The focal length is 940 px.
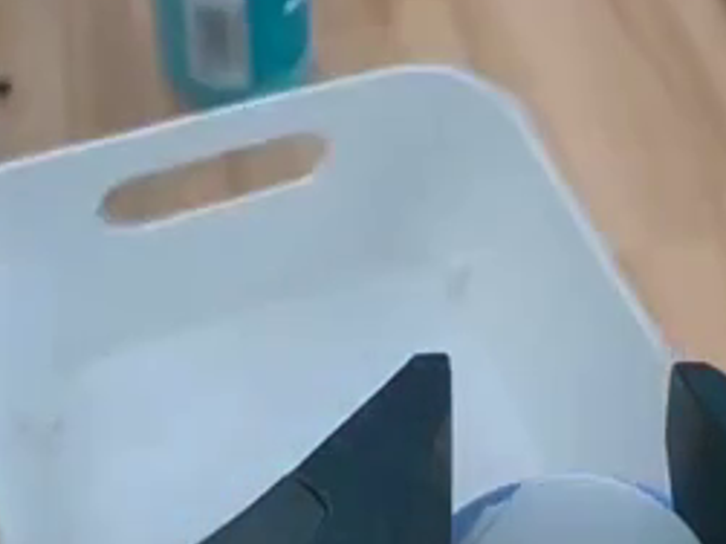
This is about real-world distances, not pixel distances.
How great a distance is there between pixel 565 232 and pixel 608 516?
149mm

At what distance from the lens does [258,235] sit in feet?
0.88

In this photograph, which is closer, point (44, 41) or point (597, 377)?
point (597, 377)

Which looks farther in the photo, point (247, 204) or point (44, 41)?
point (44, 41)

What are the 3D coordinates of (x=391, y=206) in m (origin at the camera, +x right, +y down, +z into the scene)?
(0.009, -0.019, 0.274)

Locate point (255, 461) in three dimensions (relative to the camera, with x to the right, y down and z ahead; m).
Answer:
(-0.028, 0.051, 0.258)

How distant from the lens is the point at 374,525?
6.7cm

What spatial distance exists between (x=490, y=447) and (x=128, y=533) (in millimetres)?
98

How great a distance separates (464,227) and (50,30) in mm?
166

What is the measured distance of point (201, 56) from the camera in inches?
11.77

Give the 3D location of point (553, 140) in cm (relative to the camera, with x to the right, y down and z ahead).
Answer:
(6.8, -4.7, 32.8)

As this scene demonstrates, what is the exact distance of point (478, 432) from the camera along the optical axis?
265 millimetres

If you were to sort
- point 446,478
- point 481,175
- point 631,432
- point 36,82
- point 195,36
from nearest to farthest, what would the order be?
point 446,478 → point 631,432 → point 481,175 → point 195,36 → point 36,82

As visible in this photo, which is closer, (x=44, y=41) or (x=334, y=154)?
(x=334, y=154)

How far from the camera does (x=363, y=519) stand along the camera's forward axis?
6.8 centimetres

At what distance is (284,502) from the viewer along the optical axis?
7.2cm

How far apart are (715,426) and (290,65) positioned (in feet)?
0.82

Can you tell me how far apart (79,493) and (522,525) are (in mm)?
190

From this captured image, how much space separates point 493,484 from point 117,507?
0.10 m

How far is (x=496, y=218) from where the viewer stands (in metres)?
0.26

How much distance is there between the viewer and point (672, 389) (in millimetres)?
100

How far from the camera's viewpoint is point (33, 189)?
0.22 meters

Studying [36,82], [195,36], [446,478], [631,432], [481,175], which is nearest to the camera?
[446,478]
